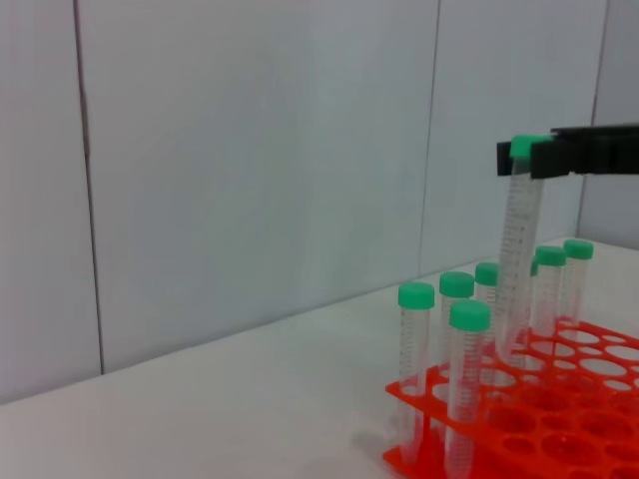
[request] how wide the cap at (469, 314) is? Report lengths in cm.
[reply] 2.0
